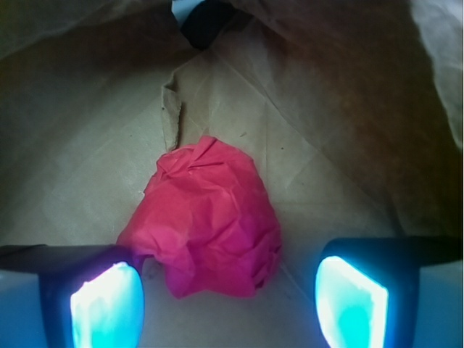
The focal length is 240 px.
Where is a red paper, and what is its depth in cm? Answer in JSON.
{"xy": [205, 219], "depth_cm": 6.7}
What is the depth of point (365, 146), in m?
0.113
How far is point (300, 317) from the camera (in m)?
0.108
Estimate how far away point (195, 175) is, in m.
0.077
